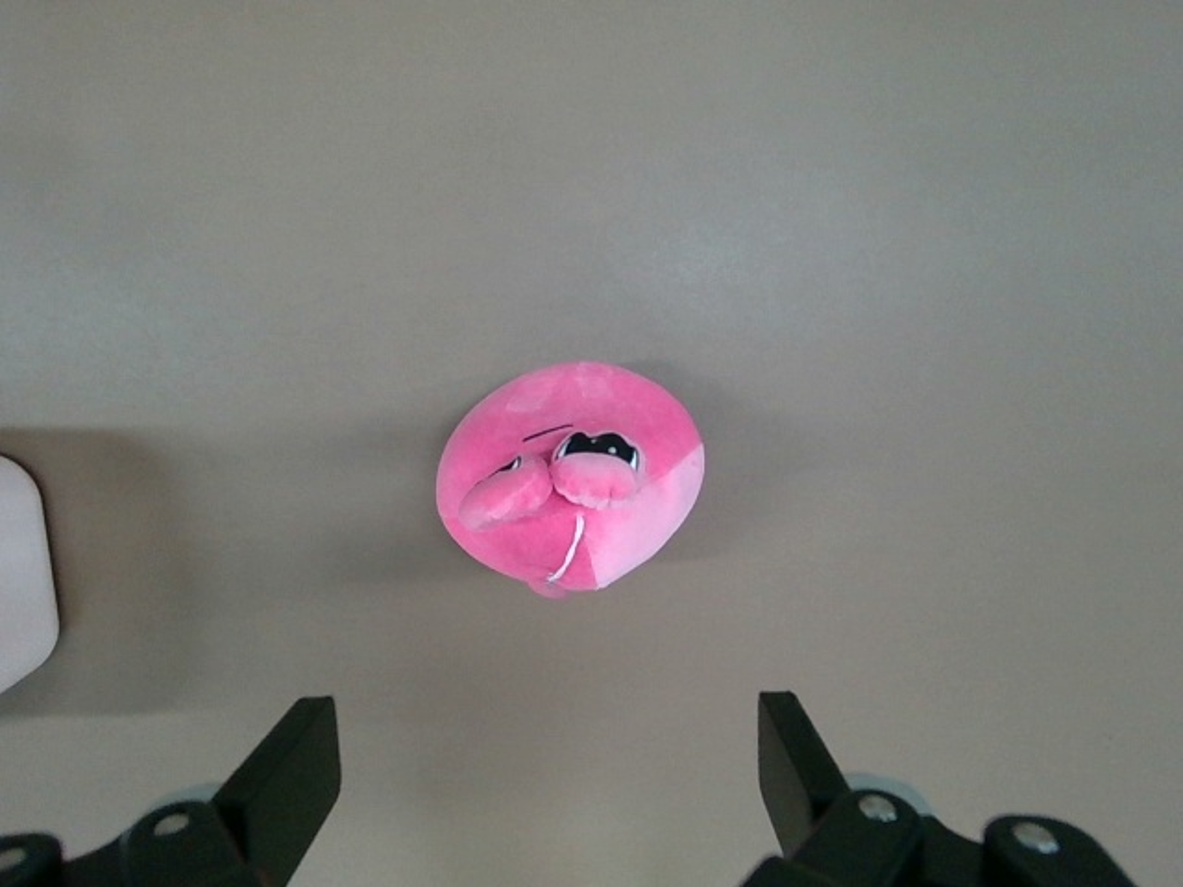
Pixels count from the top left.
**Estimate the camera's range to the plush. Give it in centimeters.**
40.9cm

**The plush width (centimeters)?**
17.4cm

